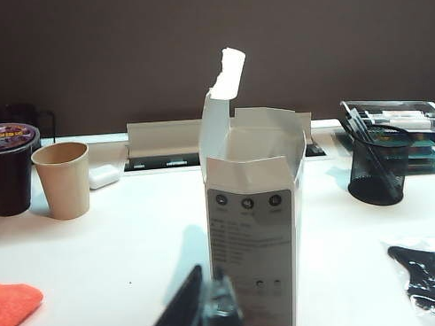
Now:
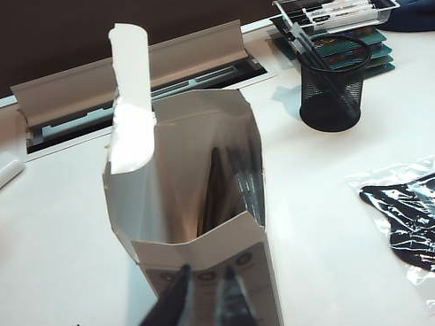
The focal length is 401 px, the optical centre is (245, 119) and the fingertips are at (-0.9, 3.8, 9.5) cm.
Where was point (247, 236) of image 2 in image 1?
[281, 179]
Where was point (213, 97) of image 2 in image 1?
[277, 115]
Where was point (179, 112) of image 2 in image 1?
[251, 123]
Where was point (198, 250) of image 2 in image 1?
[248, 173]
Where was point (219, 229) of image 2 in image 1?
[264, 161]
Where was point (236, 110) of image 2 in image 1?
[292, 130]
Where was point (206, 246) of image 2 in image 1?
[253, 172]
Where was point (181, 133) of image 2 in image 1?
[249, 139]
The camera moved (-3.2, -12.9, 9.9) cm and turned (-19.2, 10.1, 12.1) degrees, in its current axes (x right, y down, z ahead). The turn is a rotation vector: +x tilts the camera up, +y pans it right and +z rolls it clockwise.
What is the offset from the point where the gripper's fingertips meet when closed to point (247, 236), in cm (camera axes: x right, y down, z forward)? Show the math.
Same point in image 1: (281, 179)
Lens distortion: small
Corrected for the turn = (281, 179) rotated by (19.2, -10.1, -12.1) degrees = (207, 43)
Shift in y = 43 - 236 = -193 px
Pixels from centre = 43 - 119 = -76 px
Depth = (focal length × move down - pixels from centre × move ahead) / shift = (401 × (-12.9) - (-76) × 9.9) / (-193) = (-5172.9 - (-752.4)) / (-193) = -4420.5 / (-193) = 22.9 cm
Right of the camera = (x - centre x) × depth / focal length = (247 - 245) × 22.9 / 401 = 0.1 cm
Down from the camera = (y - centre y) × depth / focal length = (236 - 119) × 22.9 / 401 = 6.7 cm
From the fingertips = (right, down, depth) - fingertips = (0.1, 6.7, 22.9) - (-0.9, 3.8, 9.5) = (1.0, 2.9, 13.4) cm
Between the fingers? no
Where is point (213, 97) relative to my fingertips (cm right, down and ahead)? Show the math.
Same point in image 1: (277, 115)
Lens distortion: small
Corrected for the turn = (277, 115) rotated by (19.2, -10.1, -12.1) degrees = (189, -24)
Shift in y = -24 - 97 = -121 px
Pixels from centre = -24 - 119 = -143 px
Depth = (focal length × move down - pixels from centre × move ahead) / shift = (401 × (-12.9) - (-143) × 9.9) / (-121) = (-5172.9 - (-1415.7)) / (-121) = -3757.2 / (-121) = 31.1 cm
Right of the camera = (x - centre x) × depth / focal length = (213 - 245) × 31.1 / 401 = -2.5 cm
Down from the camera = (y - centre y) × depth / focal length = (97 - 119) × 31.1 / 401 = -1.7 cm
From the fingertips = (right, down, depth) - fingertips = (-2.5, -1.7, 31.1) - (-0.9, 3.8, 9.5) = (-1.6, -5.5, 21.6) cm
Between the fingers? no
